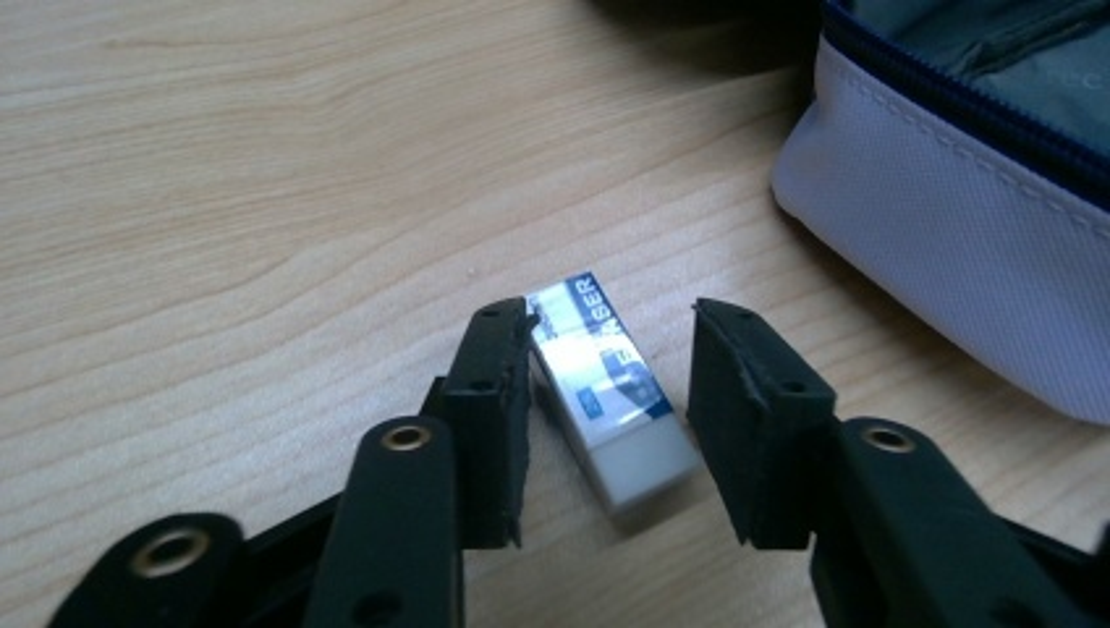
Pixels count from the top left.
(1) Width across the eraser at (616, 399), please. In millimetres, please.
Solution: 17mm.
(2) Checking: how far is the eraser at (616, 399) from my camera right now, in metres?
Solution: 0.101m.
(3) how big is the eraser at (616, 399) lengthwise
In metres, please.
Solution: 0.040m.
